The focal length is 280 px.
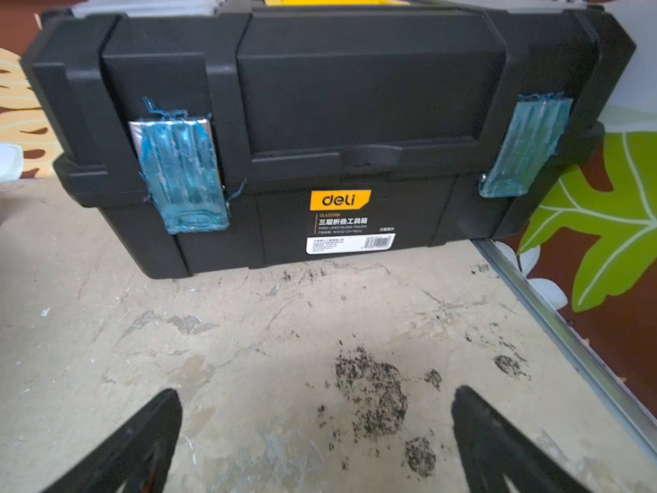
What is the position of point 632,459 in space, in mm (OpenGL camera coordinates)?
(187, -123, -181)

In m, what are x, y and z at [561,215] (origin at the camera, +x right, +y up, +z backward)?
(0.239, 0.029, -0.299)

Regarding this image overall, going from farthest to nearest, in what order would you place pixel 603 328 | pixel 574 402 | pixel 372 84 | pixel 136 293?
pixel 603 328 > pixel 136 293 > pixel 574 402 > pixel 372 84

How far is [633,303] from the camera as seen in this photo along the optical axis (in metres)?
0.250

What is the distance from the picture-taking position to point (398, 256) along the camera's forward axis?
0.292 m

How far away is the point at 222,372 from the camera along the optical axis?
7.86 inches

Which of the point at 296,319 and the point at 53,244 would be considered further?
the point at 53,244

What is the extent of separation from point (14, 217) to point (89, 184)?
25.7cm

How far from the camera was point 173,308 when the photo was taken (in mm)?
234

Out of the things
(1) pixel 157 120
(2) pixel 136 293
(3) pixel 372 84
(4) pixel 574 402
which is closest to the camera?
(1) pixel 157 120

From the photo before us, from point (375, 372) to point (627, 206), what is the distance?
24.6cm

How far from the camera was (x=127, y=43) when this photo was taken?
5.68 inches

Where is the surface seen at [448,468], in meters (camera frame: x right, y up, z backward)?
(0.072, -0.125, -0.171)

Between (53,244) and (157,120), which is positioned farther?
(53,244)

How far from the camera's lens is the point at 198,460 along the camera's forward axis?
0.163 metres

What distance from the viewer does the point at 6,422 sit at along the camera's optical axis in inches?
6.65

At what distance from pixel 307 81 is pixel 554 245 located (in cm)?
30.5

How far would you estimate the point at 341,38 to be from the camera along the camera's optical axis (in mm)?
167

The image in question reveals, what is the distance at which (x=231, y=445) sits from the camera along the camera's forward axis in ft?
0.557

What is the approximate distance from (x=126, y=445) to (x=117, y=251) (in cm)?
27.6

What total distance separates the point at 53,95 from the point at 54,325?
0.569ft

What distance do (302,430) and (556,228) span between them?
31.3 cm

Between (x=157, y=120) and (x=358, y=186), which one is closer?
(x=157, y=120)
